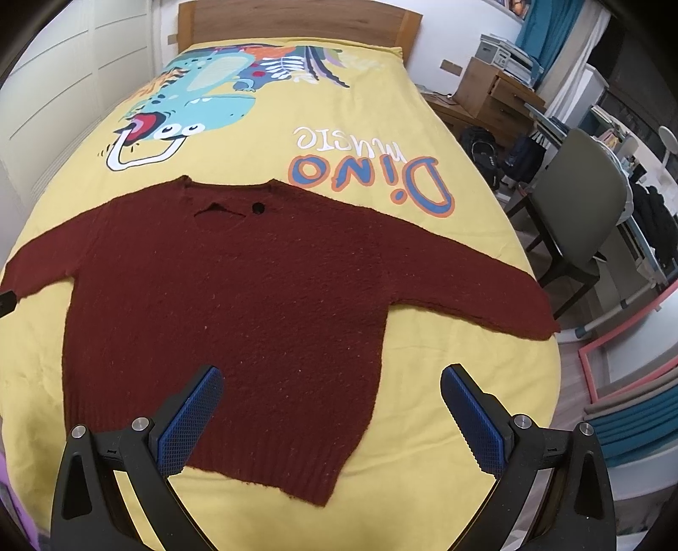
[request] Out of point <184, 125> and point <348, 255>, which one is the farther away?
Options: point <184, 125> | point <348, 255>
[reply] point <184, 125>
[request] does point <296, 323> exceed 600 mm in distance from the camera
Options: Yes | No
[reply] No
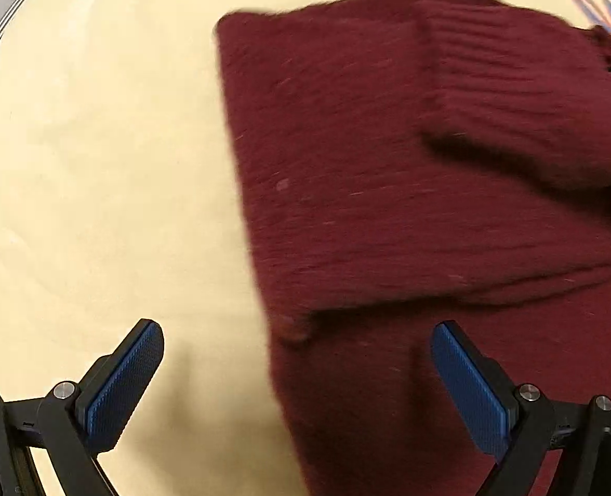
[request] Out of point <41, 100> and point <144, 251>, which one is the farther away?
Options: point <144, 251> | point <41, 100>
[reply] point <41, 100>
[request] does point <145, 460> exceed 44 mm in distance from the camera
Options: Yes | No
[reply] Yes
